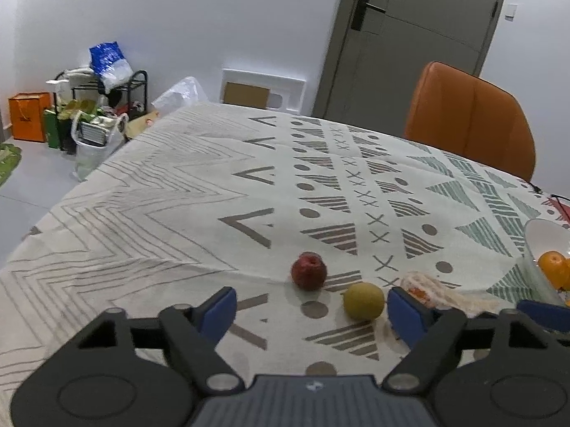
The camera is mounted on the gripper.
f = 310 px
To grab the small orange fruit at (552, 262), should the gripper move toward the right or left side of the image?
Right
Counting items across the picture from one side, which side, right or left, should you count from for the small orange fruit at (552, 262) to be counted before the small dark red fruit at (308, 270)?
Right
